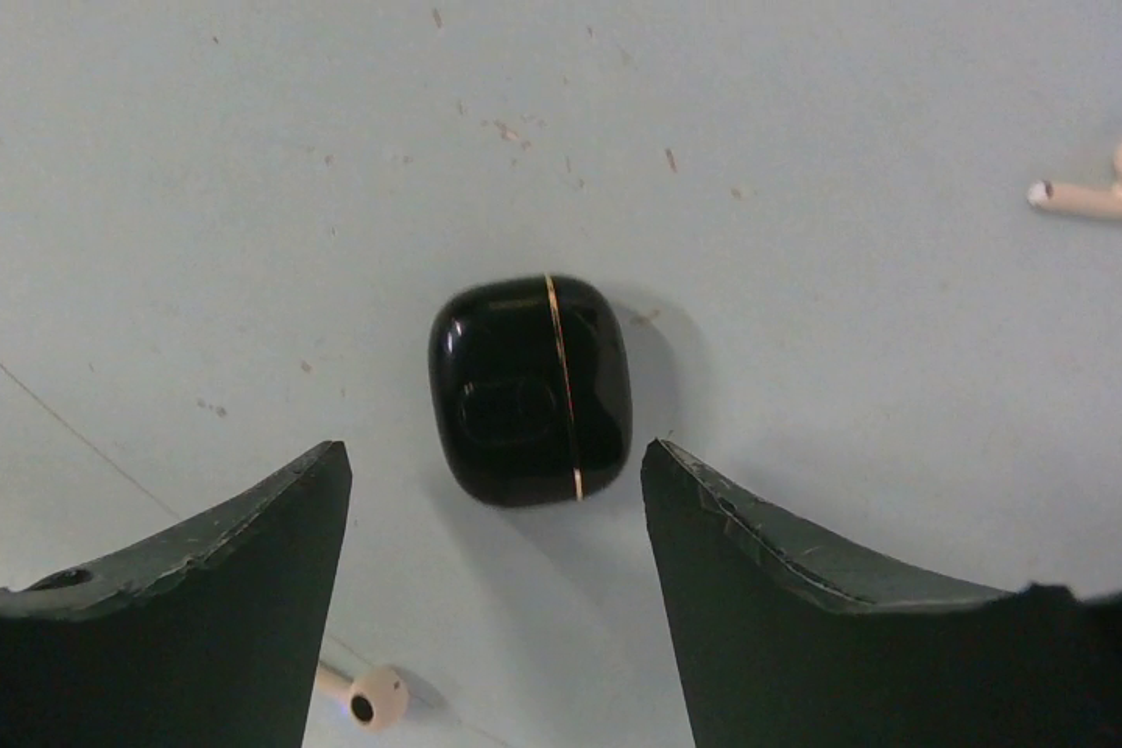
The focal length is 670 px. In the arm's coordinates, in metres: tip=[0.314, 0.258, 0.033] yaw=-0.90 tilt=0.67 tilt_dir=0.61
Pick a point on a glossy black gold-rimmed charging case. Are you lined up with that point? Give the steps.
Glossy black gold-rimmed charging case: pixel (530, 365)
Spot straight below the gripper: (494, 454)
Gap right in the image ≈ 0.008 m
Gap up in the image ≈ 0.021 m
Image right, in the arm's axes = (cos(yaw), sin(yaw)) = (cos(-0.90), sin(-0.90)) = (0.622, -0.783)
Image up, in the arm's axes = (-sin(yaw), cos(yaw)) = (0.783, 0.622)
Move = gap right · image right + gap up · image up = 0.008 · (0.622, -0.783) + 0.021 · (0.783, 0.622) = (0.021, 0.007) m
Goal = tip + move = (0.314, 0.258) + (0.021, 0.007) = (0.335, 0.265) m
Distance to move = √(0.021² + 0.007²) = 0.022 m
Lined up (within 0.02 m)? 0.022 ≥ 0.02, so no
